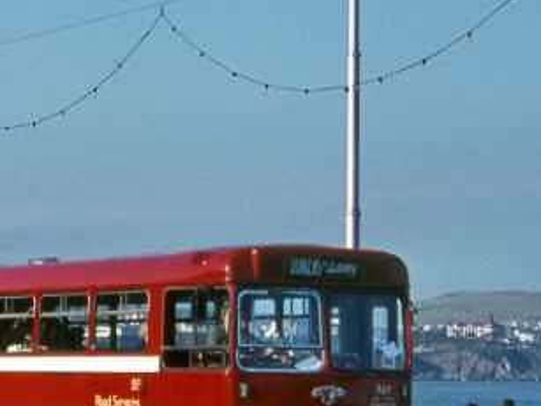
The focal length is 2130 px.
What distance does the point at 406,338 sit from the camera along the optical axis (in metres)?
23.9

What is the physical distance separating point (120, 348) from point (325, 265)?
8.58ft

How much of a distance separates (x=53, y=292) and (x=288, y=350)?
11.8 feet

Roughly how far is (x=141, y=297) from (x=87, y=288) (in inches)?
45.2

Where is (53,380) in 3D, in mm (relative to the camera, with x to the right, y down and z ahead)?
(-2555, 2090, 25055)

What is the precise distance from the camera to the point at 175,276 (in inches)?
917

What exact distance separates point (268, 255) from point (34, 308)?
3963 millimetres

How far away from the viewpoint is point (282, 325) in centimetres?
2299

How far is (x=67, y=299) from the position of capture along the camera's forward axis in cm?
2503

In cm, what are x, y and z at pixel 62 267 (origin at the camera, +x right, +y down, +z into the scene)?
(-248, 77, 2536)

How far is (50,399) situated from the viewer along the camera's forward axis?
82.4 ft

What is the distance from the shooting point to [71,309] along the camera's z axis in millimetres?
24985

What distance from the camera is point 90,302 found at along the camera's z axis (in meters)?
24.6

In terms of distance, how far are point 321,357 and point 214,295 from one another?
1357 millimetres

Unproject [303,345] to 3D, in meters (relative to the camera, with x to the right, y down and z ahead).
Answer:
(0.36, 1.53, 23.06)

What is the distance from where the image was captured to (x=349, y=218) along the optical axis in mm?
30672

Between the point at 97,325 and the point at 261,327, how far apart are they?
8.25ft

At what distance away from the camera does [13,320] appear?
26.1m
